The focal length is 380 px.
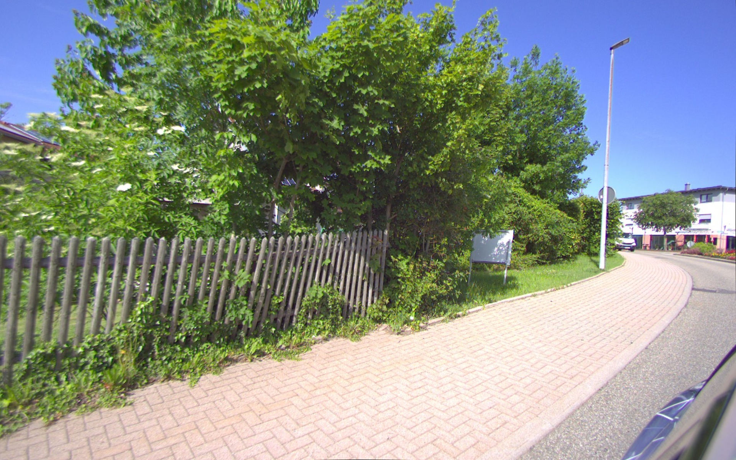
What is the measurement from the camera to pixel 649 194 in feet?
177

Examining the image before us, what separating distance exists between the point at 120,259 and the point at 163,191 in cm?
153

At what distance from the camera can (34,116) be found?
4.00 metres

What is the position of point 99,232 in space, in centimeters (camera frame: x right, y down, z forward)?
(-235, 6, 339)

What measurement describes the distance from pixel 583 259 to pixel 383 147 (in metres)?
14.0

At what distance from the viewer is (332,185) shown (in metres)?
5.80

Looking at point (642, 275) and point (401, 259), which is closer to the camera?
point (401, 259)

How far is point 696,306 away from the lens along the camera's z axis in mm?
7575

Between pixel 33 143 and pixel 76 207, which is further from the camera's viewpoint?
pixel 76 207

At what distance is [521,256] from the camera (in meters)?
12.6

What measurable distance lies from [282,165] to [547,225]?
36.4ft

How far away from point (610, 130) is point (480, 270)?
6.64m

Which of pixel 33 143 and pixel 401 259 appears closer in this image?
pixel 33 143

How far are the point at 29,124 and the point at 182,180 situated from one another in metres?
1.62

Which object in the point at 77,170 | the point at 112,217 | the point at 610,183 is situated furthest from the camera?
the point at 610,183

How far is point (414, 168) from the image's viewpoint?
16.2 feet

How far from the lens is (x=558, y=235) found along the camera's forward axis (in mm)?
13207

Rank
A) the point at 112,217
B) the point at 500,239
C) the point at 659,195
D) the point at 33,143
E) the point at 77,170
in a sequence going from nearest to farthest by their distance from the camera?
the point at 33,143 < the point at 112,217 < the point at 77,170 < the point at 500,239 < the point at 659,195

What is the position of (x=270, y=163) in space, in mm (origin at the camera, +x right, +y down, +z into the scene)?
(-1145, -730, 4686)

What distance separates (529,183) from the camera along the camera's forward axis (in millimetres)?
14657

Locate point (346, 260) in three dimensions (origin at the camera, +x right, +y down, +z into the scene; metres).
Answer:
(-0.21, 0.41, 4.74)

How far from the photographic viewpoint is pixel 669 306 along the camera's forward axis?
739cm

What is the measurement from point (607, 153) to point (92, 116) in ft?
47.1
